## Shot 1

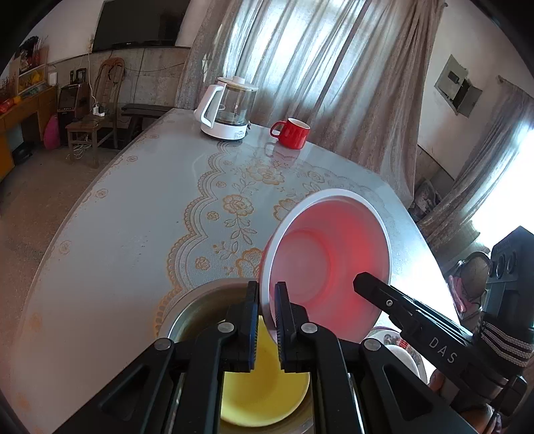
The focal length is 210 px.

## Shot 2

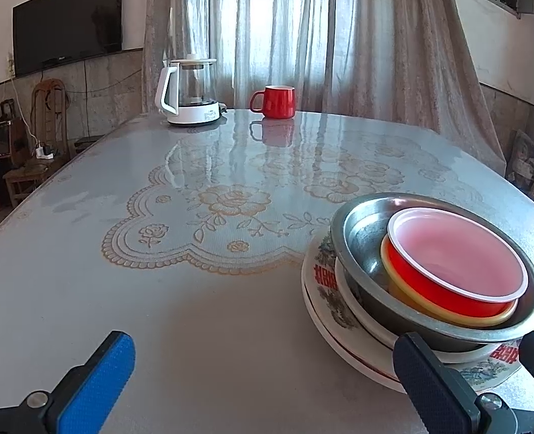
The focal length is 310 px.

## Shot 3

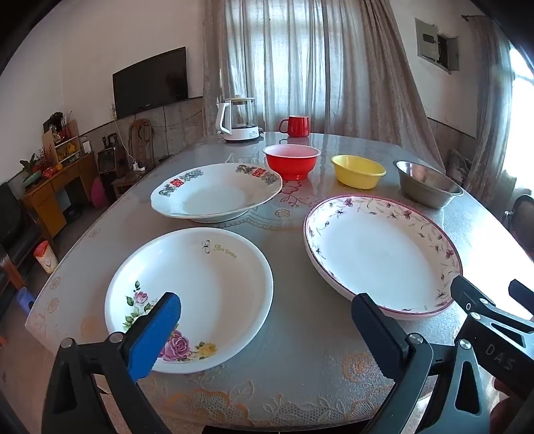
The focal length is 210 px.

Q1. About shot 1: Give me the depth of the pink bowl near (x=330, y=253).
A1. approximately 17.1 cm

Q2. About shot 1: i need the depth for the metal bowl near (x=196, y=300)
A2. approximately 17.9 cm

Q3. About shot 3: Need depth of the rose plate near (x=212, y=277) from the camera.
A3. approximately 19.1 cm

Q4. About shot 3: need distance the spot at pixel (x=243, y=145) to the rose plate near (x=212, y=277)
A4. approximately 57.2 cm

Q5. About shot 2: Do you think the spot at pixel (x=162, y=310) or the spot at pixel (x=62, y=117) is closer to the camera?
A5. the spot at pixel (x=162, y=310)

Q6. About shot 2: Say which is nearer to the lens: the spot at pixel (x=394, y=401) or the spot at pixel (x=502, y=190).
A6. the spot at pixel (x=394, y=401)

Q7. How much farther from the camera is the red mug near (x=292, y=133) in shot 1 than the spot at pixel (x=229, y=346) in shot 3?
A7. 47.7 cm

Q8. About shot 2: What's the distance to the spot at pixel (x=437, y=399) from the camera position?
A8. approximately 6.9 cm

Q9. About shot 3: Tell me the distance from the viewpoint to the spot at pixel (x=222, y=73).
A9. approximately 145.2 cm

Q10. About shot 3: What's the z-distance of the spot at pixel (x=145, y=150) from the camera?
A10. approximately 189.2 cm

